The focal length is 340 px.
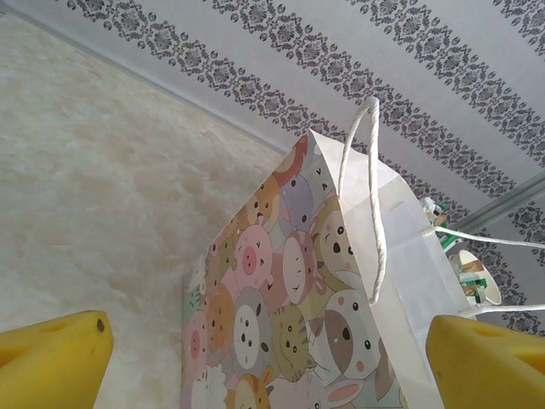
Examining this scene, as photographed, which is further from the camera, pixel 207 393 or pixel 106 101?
pixel 106 101

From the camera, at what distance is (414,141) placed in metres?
0.775

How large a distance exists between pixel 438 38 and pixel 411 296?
0.542 m

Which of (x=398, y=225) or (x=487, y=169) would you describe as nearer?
(x=398, y=225)

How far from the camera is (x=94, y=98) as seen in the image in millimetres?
524

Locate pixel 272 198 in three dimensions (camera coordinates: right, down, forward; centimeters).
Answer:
(0.5, -0.7, 29.3)

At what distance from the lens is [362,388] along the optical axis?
172 mm

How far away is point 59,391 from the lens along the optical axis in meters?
0.072

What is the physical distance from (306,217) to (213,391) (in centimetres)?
18.1

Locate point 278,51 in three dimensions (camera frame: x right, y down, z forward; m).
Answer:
(0.023, -0.290, 0.622)

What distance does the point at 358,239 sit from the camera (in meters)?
0.341

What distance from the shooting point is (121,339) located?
349mm

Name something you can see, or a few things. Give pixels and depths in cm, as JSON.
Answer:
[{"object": "paper bag", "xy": [341, 281], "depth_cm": 20.1}]

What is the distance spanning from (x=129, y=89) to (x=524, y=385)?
64.4 cm

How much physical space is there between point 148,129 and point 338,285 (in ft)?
1.504

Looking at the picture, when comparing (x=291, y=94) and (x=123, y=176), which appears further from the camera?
(x=291, y=94)

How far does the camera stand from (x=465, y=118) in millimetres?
733

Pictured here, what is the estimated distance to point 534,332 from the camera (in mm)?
759
